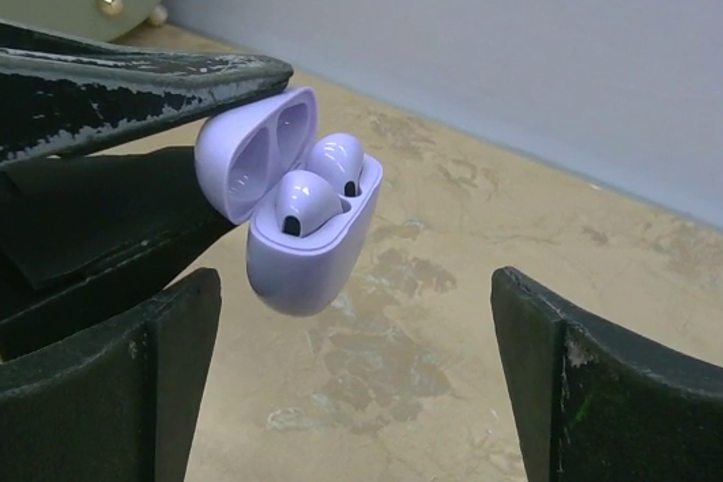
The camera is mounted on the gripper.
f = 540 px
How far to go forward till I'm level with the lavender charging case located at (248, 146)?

Approx. 0.6 cm

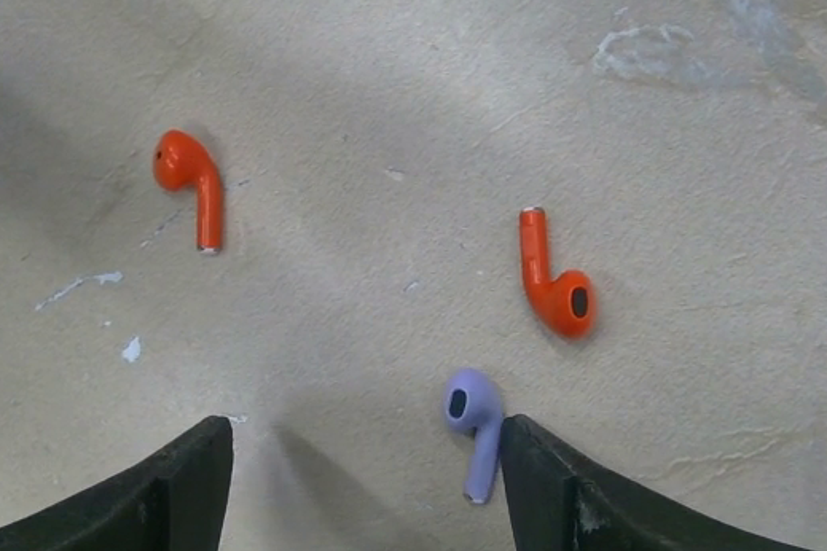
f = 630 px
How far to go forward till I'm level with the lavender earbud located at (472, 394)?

Approx. 0.8 cm

